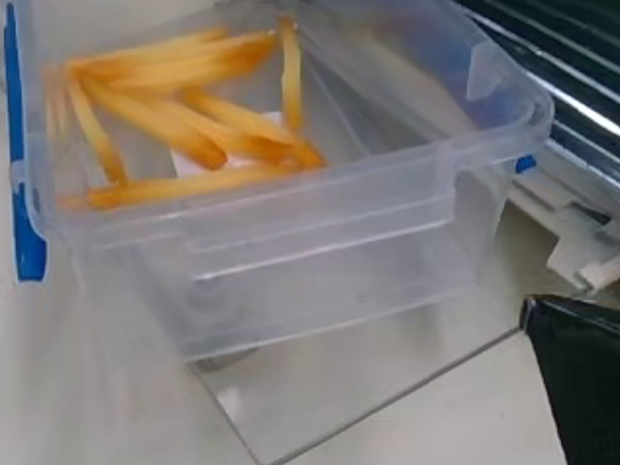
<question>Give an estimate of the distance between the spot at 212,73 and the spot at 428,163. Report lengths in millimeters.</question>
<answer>145 millimeters.</answer>
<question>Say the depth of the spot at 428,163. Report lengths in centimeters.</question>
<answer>20.6 centimeters.</answer>
